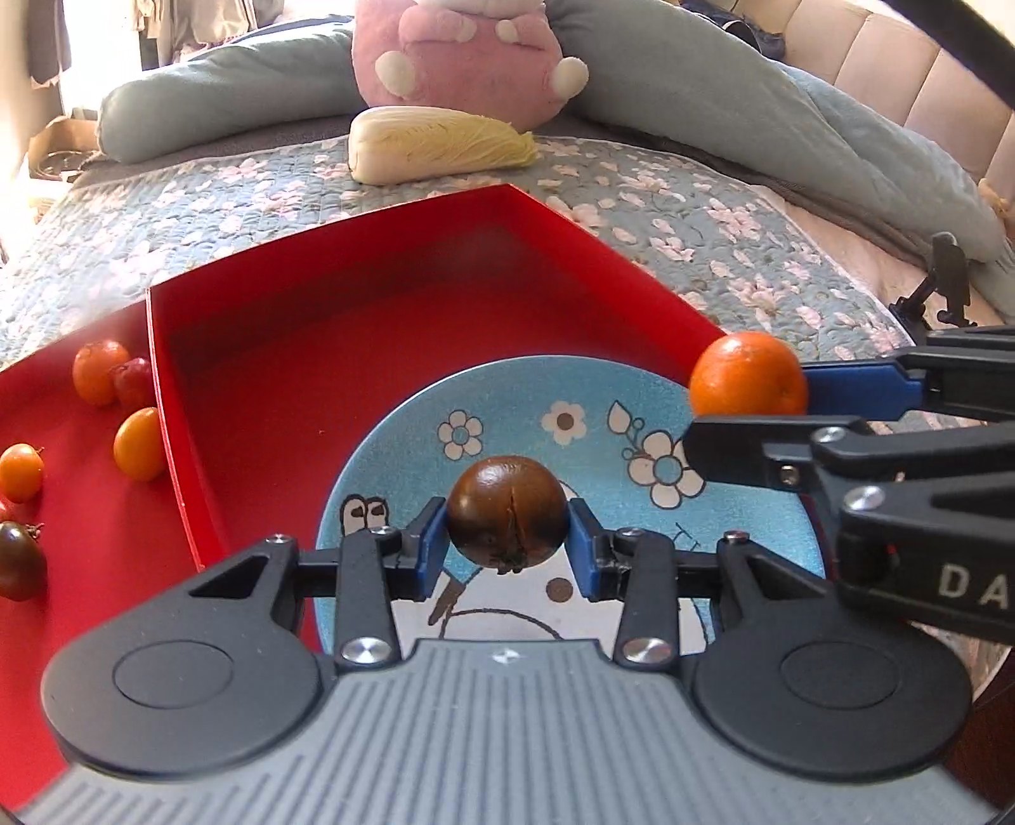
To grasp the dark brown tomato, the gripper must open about 4 cm.
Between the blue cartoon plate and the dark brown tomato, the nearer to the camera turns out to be the dark brown tomato.
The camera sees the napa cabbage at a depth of 42 cm.
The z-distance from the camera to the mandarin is 12 cm.
